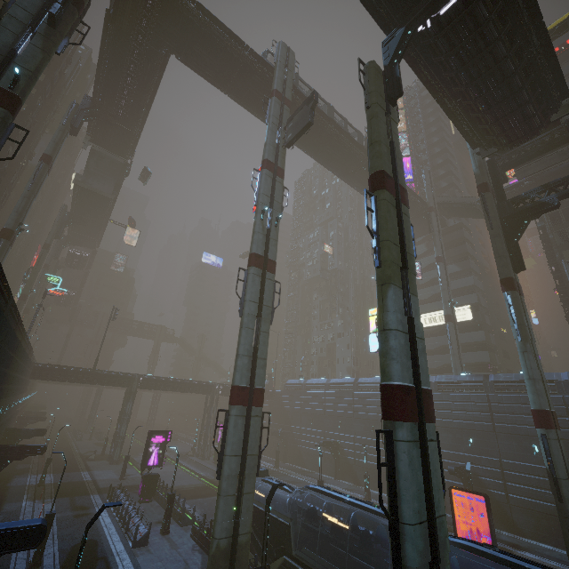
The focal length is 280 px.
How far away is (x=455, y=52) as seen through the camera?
16297 millimetres

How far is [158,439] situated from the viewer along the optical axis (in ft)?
94.4

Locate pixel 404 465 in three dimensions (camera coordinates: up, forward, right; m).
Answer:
(-5.27, 8.29, 3.48)

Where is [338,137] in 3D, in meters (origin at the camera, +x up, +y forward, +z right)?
(18.88, 36.50, 6.90)

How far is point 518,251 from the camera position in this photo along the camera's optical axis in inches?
867

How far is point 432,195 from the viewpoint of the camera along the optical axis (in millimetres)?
47188

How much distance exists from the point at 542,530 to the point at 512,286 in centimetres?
2222

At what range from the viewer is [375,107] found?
14.3 meters

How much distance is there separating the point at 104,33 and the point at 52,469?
1945 inches

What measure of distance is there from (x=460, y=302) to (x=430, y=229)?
1285 centimetres

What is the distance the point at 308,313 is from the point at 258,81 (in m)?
58.1

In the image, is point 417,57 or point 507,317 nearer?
point 417,57

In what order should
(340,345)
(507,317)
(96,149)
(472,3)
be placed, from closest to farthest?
(472,3), (96,149), (507,317), (340,345)

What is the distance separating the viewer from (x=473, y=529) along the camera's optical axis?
24.4 meters

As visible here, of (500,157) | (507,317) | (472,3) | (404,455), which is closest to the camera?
(404,455)

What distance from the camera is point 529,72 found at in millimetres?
17125

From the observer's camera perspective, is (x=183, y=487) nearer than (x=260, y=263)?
No

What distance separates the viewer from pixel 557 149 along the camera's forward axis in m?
30.0

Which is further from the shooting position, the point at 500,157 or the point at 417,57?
the point at 500,157

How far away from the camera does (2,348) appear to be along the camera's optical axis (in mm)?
13234

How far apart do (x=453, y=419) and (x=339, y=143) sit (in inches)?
1419

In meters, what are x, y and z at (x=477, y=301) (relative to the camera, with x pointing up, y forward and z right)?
(-2.70, 44.28, 30.10)

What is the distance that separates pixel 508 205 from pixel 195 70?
32928 mm
